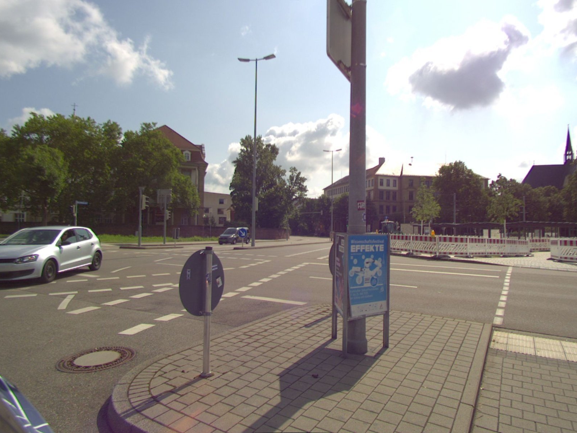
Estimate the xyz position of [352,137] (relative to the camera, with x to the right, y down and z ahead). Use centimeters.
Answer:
(70, -84, 392)

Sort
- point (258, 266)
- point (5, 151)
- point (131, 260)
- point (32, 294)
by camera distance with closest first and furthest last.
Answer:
point (32, 294) < point (258, 266) < point (131, 260) < point (5, 151)

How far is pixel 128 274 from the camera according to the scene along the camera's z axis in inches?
433

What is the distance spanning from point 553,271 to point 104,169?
60197 millimetres

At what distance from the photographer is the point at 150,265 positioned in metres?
13.7

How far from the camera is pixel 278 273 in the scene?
1131cm

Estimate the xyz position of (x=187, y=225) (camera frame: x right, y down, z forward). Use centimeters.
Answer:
(-2127, 183, 7629)

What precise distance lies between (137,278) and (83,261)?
2124 mm

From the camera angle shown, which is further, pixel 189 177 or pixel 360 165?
pixel 189 177

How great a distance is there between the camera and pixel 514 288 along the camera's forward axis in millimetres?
8496

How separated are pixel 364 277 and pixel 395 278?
894 millimetres

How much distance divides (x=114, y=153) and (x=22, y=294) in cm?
5440

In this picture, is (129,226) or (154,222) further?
(154,222)

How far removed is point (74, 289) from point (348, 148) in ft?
25.4

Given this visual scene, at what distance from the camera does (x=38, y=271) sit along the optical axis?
30.6ft

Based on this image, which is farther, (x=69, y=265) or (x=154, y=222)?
(x=154, y=222)

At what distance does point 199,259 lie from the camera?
1605 centimetres

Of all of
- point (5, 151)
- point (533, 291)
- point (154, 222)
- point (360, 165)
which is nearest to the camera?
point (360, 165)

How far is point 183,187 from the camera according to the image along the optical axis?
203 ft

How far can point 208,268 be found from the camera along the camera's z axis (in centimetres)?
1258

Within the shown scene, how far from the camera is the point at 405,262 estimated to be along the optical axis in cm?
1604

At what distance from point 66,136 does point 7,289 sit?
5478cm

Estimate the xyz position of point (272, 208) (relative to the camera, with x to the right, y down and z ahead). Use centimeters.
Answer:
(-328, -154, 7472)
